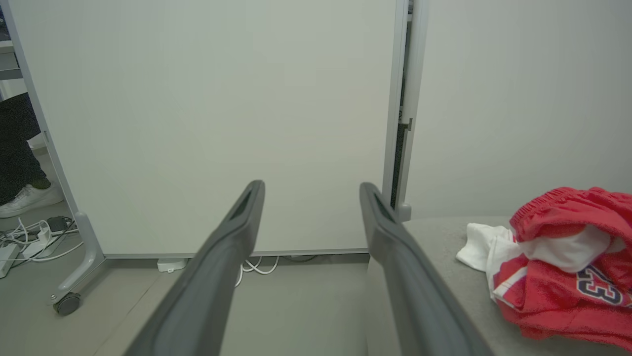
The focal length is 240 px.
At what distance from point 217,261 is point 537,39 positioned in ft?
2.78

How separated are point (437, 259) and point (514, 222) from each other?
126mm

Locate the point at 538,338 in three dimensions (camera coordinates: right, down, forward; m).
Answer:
(0.204, 0.147, 0.205)

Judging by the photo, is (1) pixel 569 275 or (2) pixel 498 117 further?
(2) pixel 498 117

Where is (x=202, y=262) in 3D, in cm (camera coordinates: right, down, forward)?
(-3.2, 2.5, 6.9)

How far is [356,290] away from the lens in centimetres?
75.0

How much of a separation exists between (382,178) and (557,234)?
1.672 feet

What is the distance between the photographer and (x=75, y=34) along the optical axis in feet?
1.86

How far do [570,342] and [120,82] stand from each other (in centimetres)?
94.3

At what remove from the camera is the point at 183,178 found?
0.71 metres

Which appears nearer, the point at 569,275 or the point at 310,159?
the point at 569,275

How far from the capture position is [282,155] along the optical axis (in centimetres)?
68.8

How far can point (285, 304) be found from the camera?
71.1 centimetres

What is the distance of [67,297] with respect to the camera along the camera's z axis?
26.33 inches

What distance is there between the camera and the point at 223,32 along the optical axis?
0.57m

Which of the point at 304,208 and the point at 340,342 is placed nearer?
the point at 340,342

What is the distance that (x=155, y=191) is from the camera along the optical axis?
725 mm
